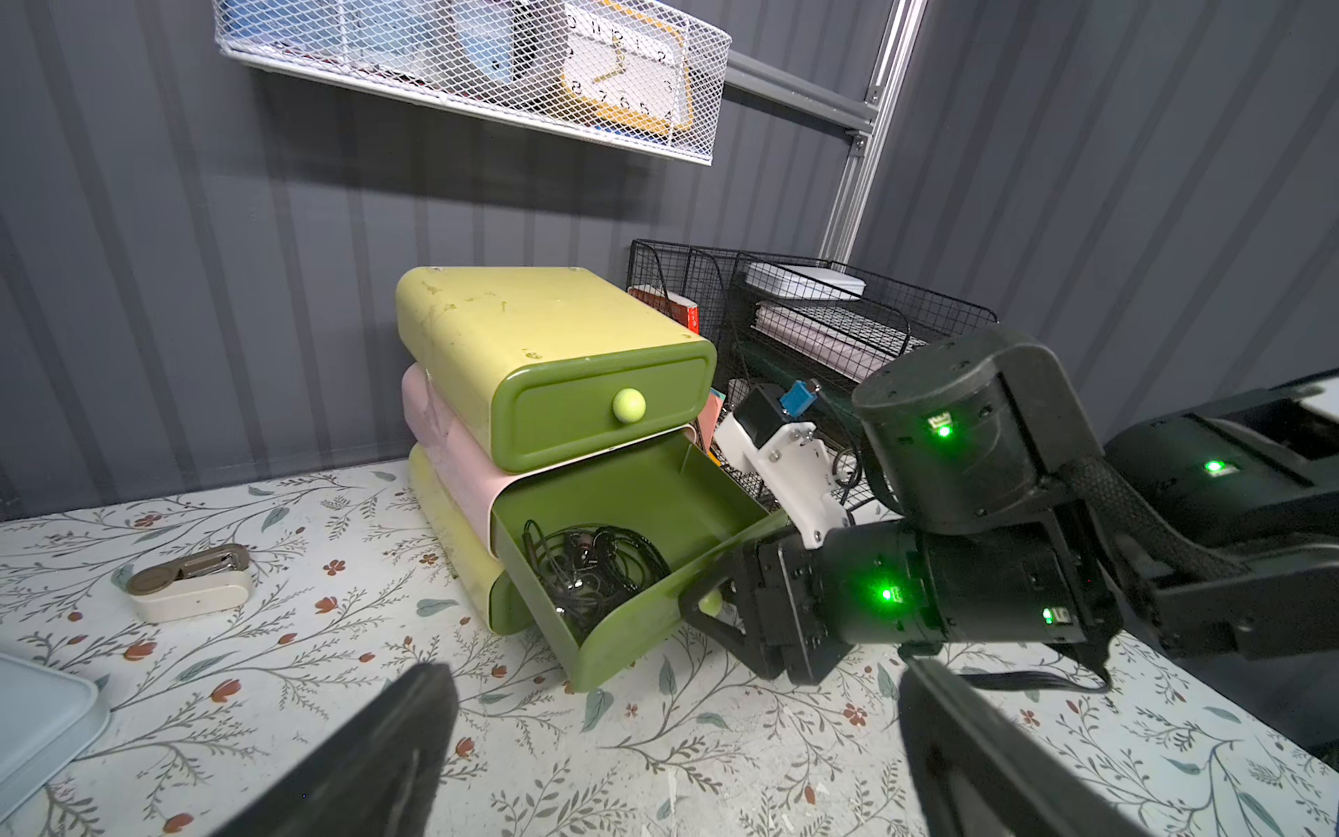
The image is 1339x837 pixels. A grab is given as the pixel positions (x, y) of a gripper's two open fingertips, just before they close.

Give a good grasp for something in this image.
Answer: [[119, 626], [267, 566]]

